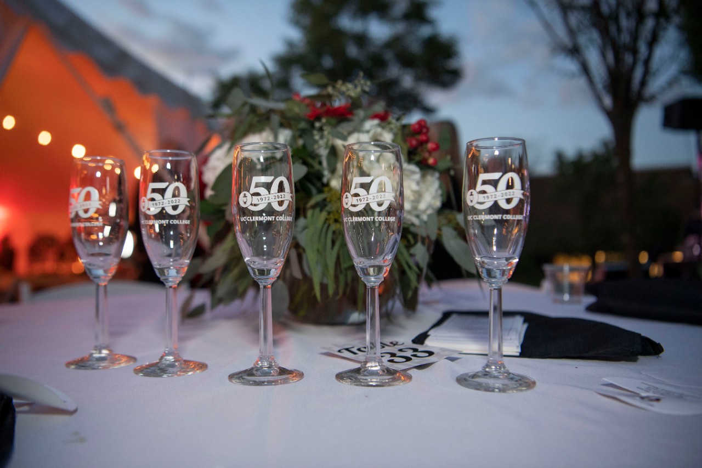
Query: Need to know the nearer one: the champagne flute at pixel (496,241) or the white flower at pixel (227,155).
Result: The champagne flute.
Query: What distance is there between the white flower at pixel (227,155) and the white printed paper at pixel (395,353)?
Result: ~30.3 centimeters.
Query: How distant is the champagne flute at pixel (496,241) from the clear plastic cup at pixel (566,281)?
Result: ~47.8 centimeters.
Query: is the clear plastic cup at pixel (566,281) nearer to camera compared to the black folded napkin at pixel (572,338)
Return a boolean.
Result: False
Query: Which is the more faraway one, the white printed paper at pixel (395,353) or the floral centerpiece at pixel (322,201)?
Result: The floral centerpiece.
